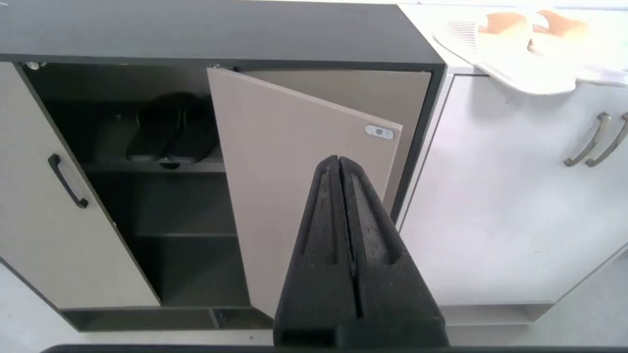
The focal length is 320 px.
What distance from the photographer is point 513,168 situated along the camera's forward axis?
1.319 ft

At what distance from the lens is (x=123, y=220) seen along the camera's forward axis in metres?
0.561

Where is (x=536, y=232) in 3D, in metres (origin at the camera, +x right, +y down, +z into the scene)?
(0.350, 0.082, 0.505)

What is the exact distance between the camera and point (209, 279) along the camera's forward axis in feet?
2.131

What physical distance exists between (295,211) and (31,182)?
324mm

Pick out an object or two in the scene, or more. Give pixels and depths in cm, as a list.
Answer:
- open inner door (294,205): 35.4 cm

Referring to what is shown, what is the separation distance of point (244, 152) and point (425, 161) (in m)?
0.213

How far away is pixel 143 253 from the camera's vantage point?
69.0 centimetres

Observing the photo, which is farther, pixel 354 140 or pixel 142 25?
pixel 142 25

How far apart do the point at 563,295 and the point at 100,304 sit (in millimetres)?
926

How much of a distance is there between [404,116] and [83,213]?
0.429m

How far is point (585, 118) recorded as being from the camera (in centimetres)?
35.5

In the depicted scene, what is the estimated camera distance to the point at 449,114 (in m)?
0.341

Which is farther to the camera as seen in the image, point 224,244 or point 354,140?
point 224,244

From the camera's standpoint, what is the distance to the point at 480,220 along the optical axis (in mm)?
472

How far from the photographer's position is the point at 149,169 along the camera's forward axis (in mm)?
649

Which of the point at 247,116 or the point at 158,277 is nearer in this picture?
the point at 247,116

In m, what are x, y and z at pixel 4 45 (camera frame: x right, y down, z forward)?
(-0.283, -0.123, 0.287)
